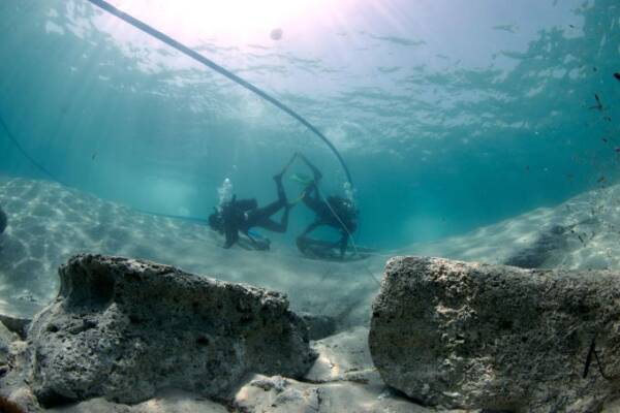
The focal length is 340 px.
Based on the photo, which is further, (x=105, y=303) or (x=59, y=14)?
(x=59, y=14)

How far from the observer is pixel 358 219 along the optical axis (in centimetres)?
1262

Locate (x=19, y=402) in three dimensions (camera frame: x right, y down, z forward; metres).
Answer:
(-1.63, 1.10, 1.90)

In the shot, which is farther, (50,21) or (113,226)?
(50,21)

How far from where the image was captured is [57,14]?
66.4 ft

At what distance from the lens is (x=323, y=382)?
8.93 ft

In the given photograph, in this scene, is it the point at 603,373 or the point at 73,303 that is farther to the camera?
the point at 73,303

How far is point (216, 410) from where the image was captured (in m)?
2.09

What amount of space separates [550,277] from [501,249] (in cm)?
696

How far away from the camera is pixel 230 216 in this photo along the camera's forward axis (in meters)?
11.1

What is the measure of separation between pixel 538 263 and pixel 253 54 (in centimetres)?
1850

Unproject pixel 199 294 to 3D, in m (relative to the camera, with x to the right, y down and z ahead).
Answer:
(-0.76, 0.61, 2.35)

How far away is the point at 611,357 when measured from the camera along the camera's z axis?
1.77 m

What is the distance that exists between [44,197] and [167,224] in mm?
4016

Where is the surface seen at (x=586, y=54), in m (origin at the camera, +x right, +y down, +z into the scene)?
(16.03, -8.84, 19.64)

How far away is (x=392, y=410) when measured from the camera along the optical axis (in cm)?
212

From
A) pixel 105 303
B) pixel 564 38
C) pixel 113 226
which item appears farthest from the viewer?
pixel 564 38

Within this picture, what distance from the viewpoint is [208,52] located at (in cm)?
2061

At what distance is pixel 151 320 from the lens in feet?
7.29

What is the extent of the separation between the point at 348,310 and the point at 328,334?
926mm

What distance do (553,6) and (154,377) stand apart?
2119 centimetres

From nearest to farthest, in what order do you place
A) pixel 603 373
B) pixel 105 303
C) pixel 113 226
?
pixel 603 373, pixel 105 303, pixel 113 226

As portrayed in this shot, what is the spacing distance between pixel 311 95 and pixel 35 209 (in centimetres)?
1855
